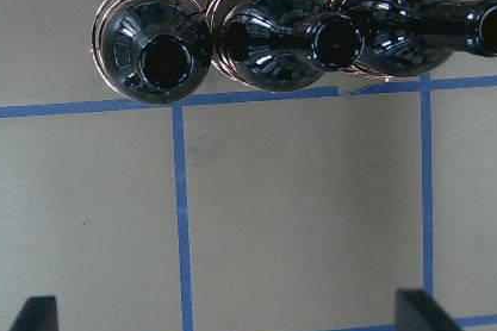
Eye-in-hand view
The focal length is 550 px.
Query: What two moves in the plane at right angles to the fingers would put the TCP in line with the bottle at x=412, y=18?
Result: Right: 12.5cm; up: 9.2cm
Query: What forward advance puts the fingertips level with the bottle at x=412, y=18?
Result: 17.6cm
